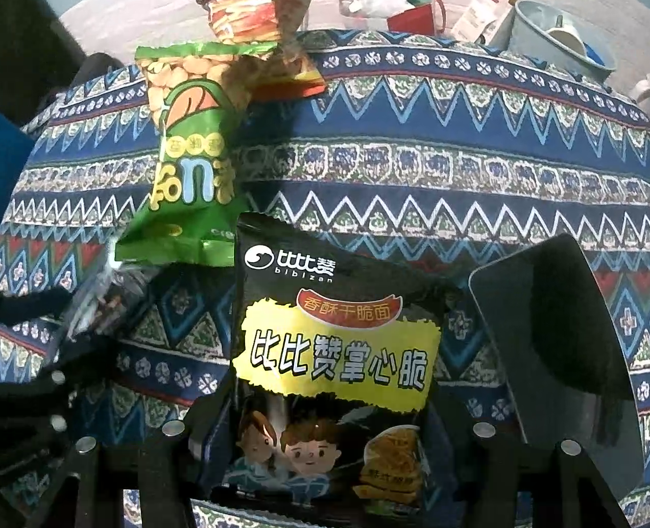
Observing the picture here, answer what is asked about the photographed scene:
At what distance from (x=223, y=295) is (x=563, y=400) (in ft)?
0.585

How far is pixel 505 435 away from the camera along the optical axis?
0.065 meters

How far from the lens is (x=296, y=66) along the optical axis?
17.6 cm

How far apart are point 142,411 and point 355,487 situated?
0.125 m

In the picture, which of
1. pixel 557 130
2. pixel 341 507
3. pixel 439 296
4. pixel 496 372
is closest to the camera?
pixel 341 507

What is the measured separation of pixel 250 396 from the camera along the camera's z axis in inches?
3.31

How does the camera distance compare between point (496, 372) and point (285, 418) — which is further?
point (496, 372)

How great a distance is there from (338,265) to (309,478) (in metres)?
0.068

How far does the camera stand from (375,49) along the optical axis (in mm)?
174

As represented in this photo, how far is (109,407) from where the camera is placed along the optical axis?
13.8 centimetres

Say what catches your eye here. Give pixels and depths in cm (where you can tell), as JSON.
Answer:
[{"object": "dark flat tray", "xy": [561, 346], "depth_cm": 11.3}, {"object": "pale bucket", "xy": [561, 35]}]

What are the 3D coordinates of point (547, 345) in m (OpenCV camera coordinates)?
(0.102, 0.035, 0.115)

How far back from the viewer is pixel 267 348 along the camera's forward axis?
3.46 inches

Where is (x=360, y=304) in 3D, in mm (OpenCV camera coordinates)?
(11, 12, 94)

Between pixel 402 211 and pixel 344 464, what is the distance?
12.1 centimetres

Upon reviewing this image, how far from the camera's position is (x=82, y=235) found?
0.178m

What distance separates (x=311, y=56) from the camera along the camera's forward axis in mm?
183

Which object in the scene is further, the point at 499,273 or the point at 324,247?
the point at 499,273
